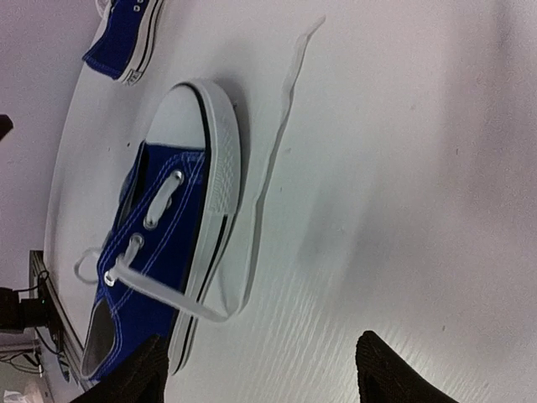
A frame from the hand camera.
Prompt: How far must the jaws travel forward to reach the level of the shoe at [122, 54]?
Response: about 10.7 inches

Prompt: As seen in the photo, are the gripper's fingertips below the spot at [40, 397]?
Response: no

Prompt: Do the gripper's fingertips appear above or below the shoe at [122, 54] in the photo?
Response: below

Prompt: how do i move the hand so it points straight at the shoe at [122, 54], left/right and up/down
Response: left: 6.6 inches, up: 4.6 inches

